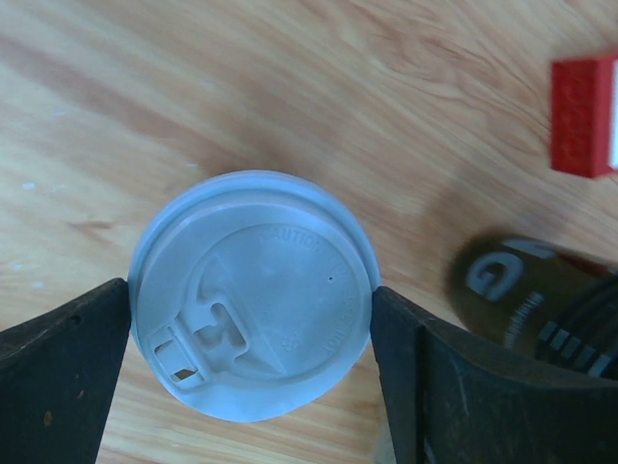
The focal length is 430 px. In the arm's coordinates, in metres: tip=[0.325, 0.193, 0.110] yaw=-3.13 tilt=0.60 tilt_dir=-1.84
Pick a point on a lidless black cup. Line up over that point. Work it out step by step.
Lidless black cup: at (587, 313)
Spot straight below the gripper: (249, 290)
Error right in the picture ≈ 0.134 m
Error up in the picture ≈ -0.019 m
Picture right, in the arm's axes = (cos(yaw), sin(yaw)) = (cos(-3.13), sin(-3.13)) = (-1.000, -0.012)
Picture up, in the arm's axes = (-sin(yaw), cos(yaw)) = (0.012, -1.000)
Move = error right × picture right + error up × picture up = 0.134 × (-1.000, -0.012) + (-0.019) × (0.012, -1.000) = (-0.134, 0.017) m
New position = tip + move = (0.325, 0.193) + (-0.134, 0.017) = (0.191, 0.210) m
Distance to move = √((-0.134)² + 0.017²) = 0.135 m
Lined up before the move (within 0.02 m)? 0.135 ≥ 0.02, so no
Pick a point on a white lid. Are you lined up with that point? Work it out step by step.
White lid: at (253, 275)
Spot straight below the gripper: (249, 290)
Error right in the picture ≈ 0.000 m
Error up in the picture ≈ 0.011 m
Picture right, in the arm's axes = (cos(yaw), sin(yaw)) = (cos(-3.13), sin(-3.13)) = (-1.000, -0.012)
Picture up, in the arm's axes = (-sin(yaw), cos(yaw)) = (0.012, -1.000)
Move = error right × picture right + error up × picture up = 0.000 × (-1.000, -0.012) + 0.011 × (0.012, -1.000) = (0.000, -0.011) m
New position = tip + move = (0.325, 0.193) + (0.000, -0.011) = (0.325, 0.182) m
Distance to move = √(0.000² + (-0.011)²) = 0.011 m
Lined up (within 0.02 m)? 0.011 < 0.02, so yes
